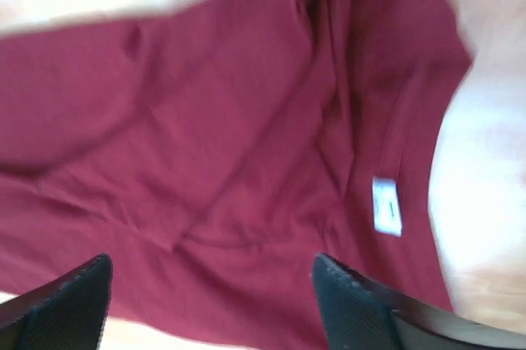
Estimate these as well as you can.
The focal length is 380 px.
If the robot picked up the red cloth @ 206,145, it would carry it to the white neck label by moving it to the right in the frame.
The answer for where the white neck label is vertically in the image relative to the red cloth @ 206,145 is down.
